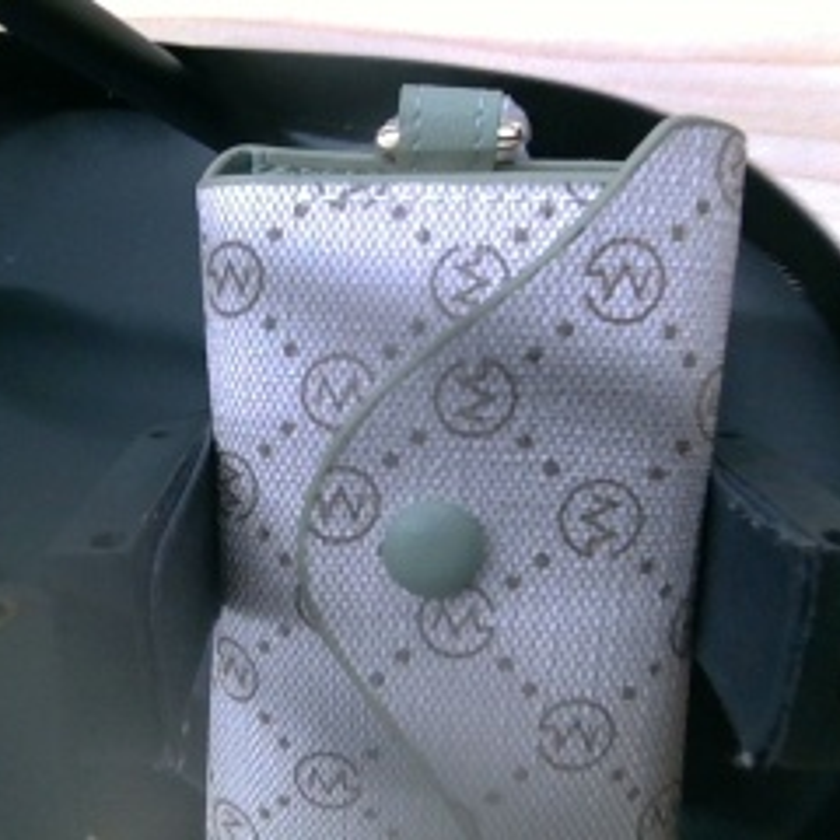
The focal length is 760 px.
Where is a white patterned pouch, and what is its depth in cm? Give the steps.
Position in the image: (467, 295)
Edges: (222, 463), (708, 463)
Size in pixels = 708 − 222 = 486 px
Real size ≈ 5.2 cm
Depth = focal length × real size ÷ size in pixels = 760 × 5.2 ÷ 486 = 8.1 cm
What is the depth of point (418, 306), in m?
0.08
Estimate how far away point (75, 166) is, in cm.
20.7
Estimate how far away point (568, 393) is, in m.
0.08
